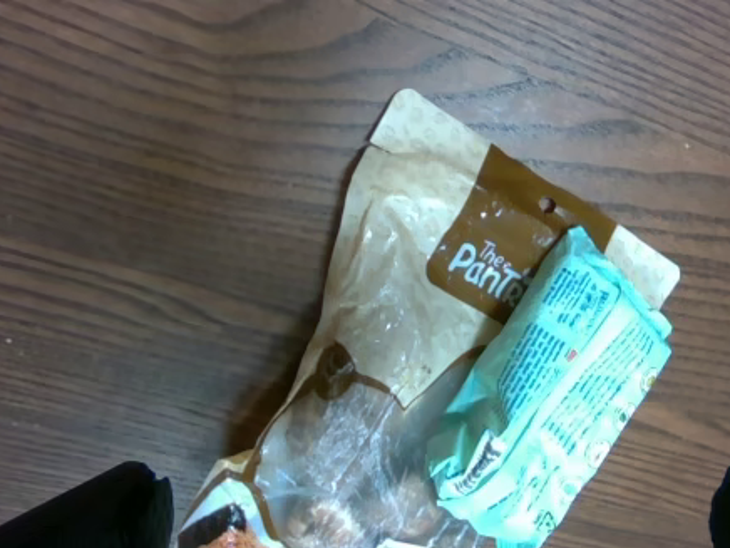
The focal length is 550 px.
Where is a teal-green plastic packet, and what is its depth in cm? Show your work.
Pixel: (548, 399)
Endpoints: (467, 520), (627, 280)
Apparent size = sqrt((627 - 467)**2 + (520 - 280)**2) = 288 px
Real size ~ 11.7 cm
Depth = focal length * real size / apparent size = 550 * 11.7 / 288 = 22.3 cm
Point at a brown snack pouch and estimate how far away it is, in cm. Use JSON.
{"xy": [456, 218], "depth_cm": 21.4}
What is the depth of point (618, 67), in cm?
22.5
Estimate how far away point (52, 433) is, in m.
0.230
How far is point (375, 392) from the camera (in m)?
0.210
